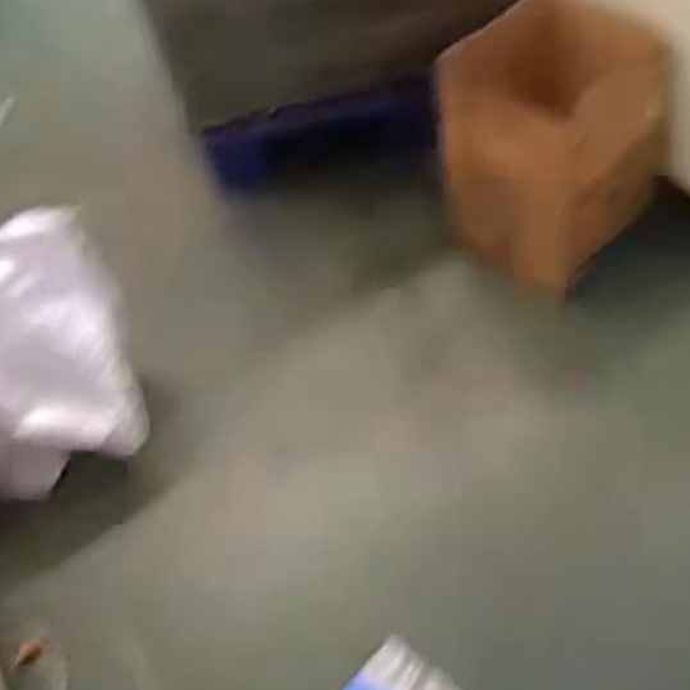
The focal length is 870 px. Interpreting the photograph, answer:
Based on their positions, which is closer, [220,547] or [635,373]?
[220,547]

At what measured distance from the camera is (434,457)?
74.22 inches

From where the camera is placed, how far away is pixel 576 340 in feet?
6.489

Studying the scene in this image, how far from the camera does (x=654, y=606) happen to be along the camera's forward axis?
186.2cm

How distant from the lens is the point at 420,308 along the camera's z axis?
73.77 inches

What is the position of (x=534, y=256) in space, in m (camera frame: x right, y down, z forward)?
(0.430, -0.191, 1.927)

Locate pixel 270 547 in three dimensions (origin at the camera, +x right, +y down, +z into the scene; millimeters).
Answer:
(-138, 407, 1727)

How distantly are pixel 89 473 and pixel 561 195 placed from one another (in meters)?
1.137

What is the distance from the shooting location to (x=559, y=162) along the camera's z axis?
180.6cm

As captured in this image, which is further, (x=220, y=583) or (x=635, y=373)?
(x=635, y=373)

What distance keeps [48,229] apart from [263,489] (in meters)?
0.623

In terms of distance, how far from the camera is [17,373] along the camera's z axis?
174.9cm

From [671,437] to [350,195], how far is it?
1405 millimetres

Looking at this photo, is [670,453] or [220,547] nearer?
[220,547]

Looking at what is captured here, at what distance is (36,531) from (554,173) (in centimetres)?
127.2

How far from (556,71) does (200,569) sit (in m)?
1.190

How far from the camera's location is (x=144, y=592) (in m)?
1.721

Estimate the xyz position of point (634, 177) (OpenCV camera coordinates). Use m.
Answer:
(0.616, -0.351, 1.813)

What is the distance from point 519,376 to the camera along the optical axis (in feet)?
6.453

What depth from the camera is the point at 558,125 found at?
5.807 feet

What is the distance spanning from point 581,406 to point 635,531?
32.3cm
